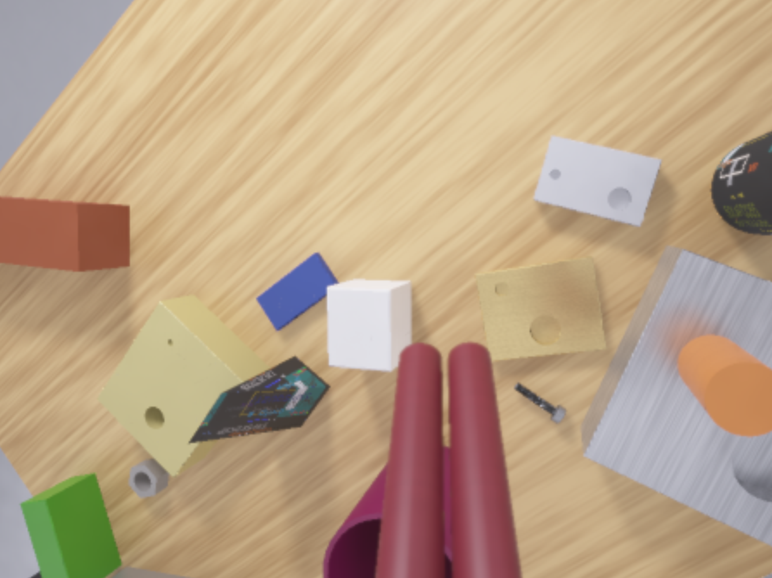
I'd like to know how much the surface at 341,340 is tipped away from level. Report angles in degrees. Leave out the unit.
0
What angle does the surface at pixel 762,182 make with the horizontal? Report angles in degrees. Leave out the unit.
90
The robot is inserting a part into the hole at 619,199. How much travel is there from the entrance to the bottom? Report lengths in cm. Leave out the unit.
0.6
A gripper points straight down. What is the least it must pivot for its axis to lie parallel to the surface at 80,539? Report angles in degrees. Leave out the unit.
0
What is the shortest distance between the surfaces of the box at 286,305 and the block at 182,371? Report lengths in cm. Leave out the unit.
3.0
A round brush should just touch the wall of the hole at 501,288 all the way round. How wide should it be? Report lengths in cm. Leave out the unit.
0.9
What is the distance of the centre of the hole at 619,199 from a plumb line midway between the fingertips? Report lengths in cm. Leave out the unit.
7.1
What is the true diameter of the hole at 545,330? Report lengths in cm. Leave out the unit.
1.9
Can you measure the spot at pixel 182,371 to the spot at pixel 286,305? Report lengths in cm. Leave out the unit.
8.7
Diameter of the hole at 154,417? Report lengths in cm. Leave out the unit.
1.7
